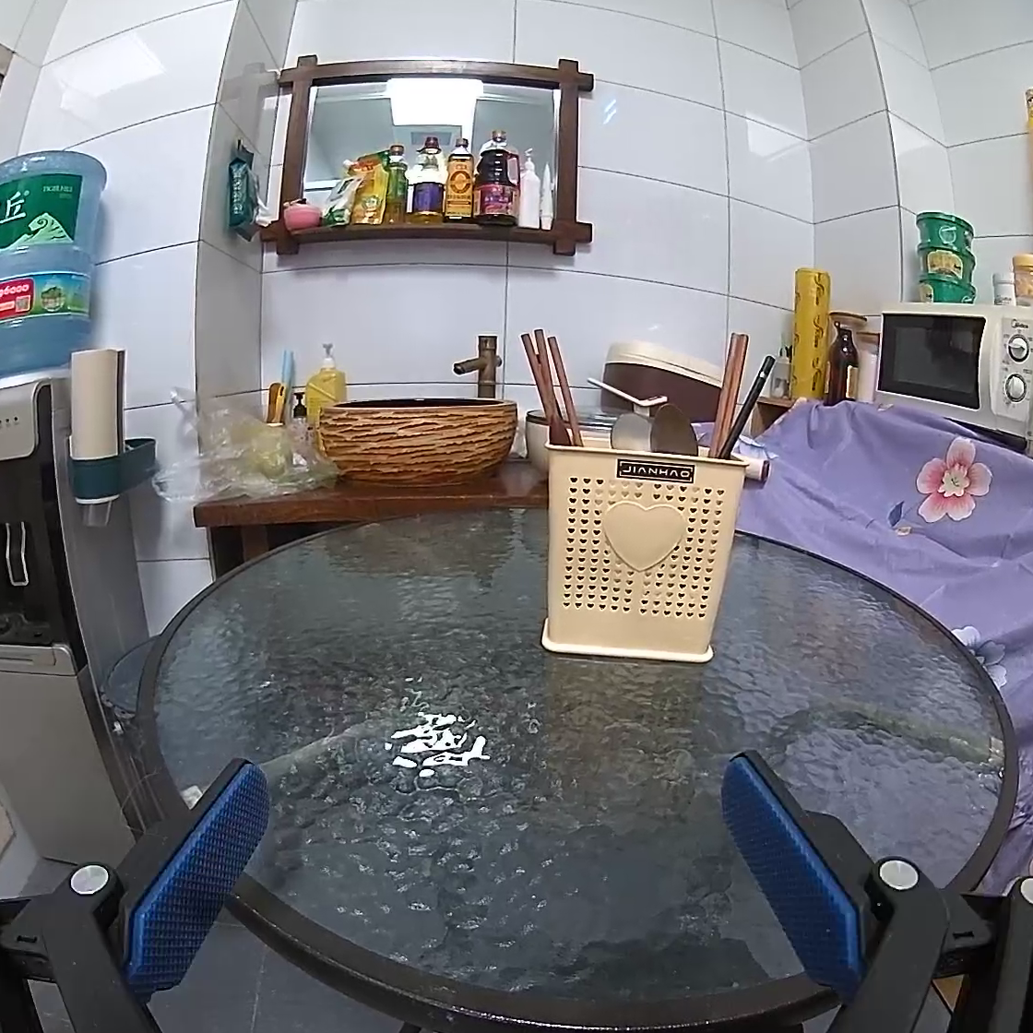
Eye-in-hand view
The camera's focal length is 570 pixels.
### Is the cream utensil caddy at pixel <633, 551> narrow enough to grasp if the fingers open to 22cm?
Yes

### Suppose the cream utensil caddy at pixel <633, 551> doesn't move. Would the woven-look basin at pixel <416, 440> have to travel farther from the camera or closer to the camera to reach it?
closer

### Left or right: which way does the cream utensil caddy at pixel <633, 551> travel to reach the woven-look basin at pixel <416, 440> in this shot?
left

### To get to the microwave at pixel <951, 364>, must the cream utensil caddy at pixel <633, 551> move right or left in the picture?
right

